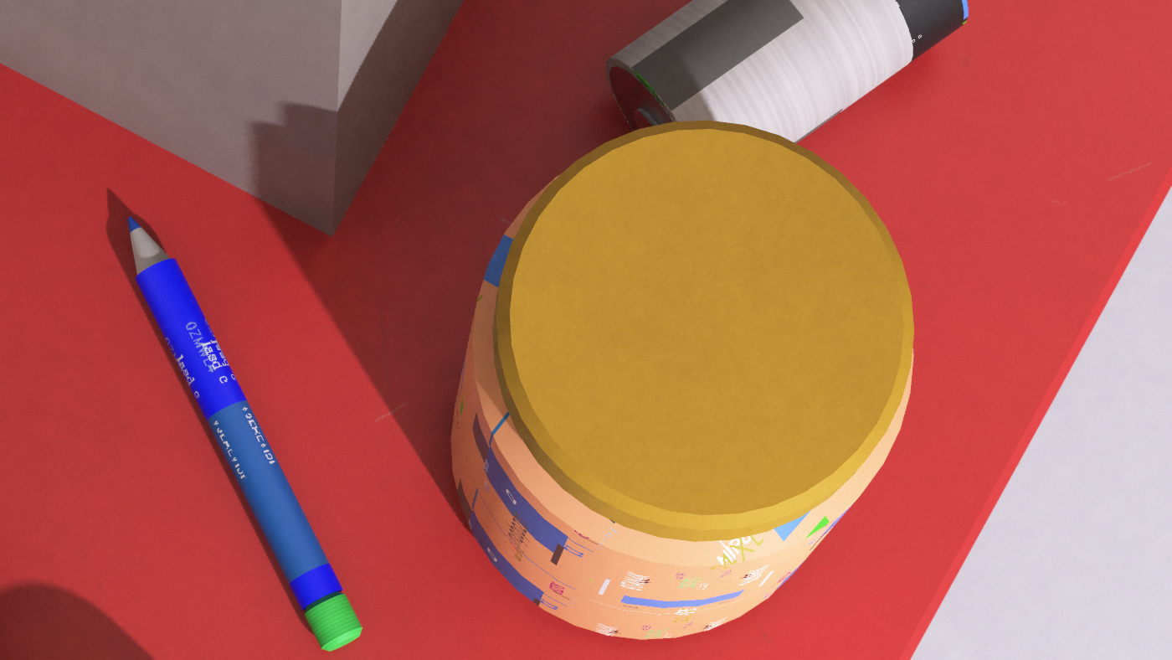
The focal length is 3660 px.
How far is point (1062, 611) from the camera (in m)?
1.333
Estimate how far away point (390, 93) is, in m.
0.662
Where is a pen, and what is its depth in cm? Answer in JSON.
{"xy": [244, 444], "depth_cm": 66.9}
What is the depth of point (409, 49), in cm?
65.7
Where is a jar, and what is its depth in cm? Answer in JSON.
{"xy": [679, 378], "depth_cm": 57.2}
